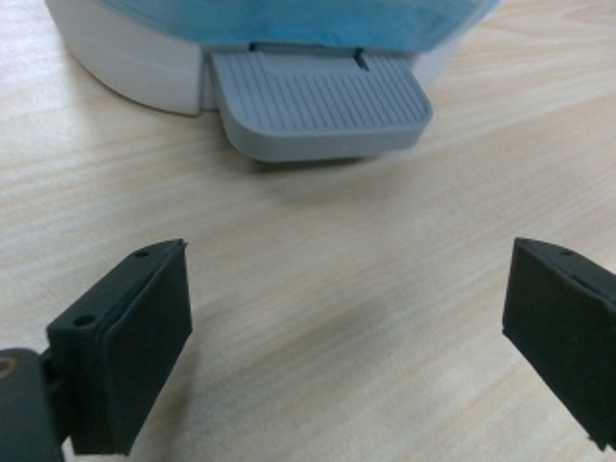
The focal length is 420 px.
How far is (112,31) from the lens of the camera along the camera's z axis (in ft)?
0.406

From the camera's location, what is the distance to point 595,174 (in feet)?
0.644

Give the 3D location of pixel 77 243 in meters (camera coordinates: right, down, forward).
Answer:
(-0.066, 0.004, 0.120)

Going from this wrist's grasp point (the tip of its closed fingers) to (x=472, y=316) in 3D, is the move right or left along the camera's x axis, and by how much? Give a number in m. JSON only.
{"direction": "right", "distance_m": 0.044}

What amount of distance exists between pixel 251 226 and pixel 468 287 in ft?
0.256

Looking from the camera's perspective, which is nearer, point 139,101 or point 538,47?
point 139,101

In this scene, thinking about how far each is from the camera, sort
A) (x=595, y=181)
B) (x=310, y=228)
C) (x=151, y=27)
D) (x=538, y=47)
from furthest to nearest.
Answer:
(x=538, y=47) → (x=595, y=181) → (x=310, y=228) → (x=151, y=27)

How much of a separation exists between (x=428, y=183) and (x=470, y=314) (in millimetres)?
54

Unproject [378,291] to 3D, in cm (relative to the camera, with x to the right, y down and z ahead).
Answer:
(2.3, 2.0, 13.5)

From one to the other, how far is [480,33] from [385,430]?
0.221 m

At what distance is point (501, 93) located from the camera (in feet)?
0.692

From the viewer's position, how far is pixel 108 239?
0.403 feet

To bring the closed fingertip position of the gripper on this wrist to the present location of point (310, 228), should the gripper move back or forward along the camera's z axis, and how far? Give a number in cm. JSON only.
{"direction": "forward", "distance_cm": 2.9}

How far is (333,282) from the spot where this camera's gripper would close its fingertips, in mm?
22

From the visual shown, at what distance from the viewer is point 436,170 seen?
0.171 meters

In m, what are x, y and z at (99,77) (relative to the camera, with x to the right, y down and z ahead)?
(-0.072, -0.053, 0.145)

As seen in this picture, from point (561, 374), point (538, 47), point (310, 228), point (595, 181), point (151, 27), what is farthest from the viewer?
point (538, 47)

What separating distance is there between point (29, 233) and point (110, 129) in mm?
44

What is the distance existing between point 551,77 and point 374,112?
16.0 cm

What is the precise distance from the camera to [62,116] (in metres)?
0.140

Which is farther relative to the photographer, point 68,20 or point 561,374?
point 68,20

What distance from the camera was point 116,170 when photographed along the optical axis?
135 millimetres

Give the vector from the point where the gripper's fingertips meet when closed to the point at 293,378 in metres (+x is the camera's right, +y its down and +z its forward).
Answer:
(-0.016, 0.033, 0.002)

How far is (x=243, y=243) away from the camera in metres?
0.133

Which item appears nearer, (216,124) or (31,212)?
(31,212)

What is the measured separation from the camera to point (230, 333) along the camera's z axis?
0.117 meters

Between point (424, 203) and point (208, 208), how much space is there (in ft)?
0.264
